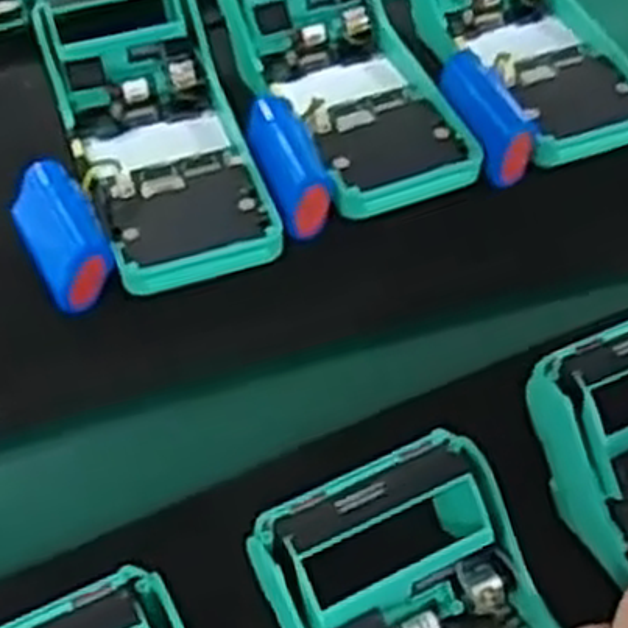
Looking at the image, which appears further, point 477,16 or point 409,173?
point 477,16

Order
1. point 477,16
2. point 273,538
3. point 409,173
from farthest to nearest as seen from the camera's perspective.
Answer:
point 477,16, point 409,173, point 273,538

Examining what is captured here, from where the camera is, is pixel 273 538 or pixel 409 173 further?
pixel 409 173

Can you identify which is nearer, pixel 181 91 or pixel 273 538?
pixel 273 538

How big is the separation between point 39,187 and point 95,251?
52 millimetres

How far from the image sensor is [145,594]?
332mm

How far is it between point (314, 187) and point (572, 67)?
170 millimetres

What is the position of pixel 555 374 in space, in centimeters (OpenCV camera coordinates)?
(8.1, 2.0, 37.9)

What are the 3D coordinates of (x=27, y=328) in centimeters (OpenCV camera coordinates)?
(-12.0, 0.7, 50.1)

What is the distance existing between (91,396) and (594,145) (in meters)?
0.262

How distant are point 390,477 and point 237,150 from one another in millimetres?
251

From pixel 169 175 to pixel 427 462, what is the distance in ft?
0.806

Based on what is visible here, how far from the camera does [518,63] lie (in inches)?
23.47

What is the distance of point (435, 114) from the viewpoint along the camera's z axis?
0.563 m

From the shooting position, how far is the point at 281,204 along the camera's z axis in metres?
0.518

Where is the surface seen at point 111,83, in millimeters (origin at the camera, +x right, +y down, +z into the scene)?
(-95, -109, 566)

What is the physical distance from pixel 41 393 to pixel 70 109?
0.151 meters

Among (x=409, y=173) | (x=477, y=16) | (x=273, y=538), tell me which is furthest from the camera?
(x=477, y=16)

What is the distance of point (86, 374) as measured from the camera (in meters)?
0.506

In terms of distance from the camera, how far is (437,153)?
54.3cm

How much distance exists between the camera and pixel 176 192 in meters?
0.539

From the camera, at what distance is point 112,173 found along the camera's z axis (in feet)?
1.783

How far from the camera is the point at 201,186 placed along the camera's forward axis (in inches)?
21.29
